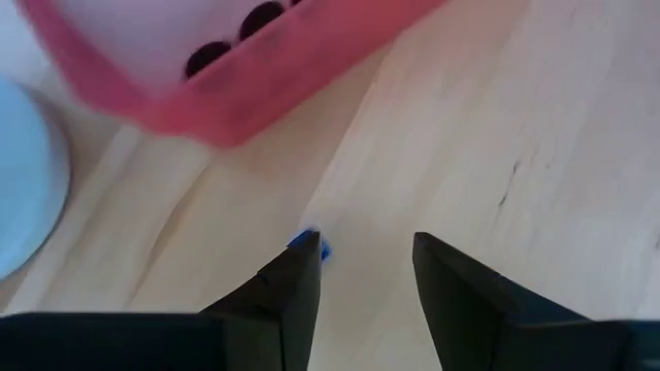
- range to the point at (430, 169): 14.7 centimetres
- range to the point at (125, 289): 14.1 centimetres
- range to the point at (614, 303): 13.8 centimetres
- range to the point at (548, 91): 15.2 centimetres
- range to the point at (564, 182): 14.6 centimetres
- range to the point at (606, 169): 14.6 centimetres
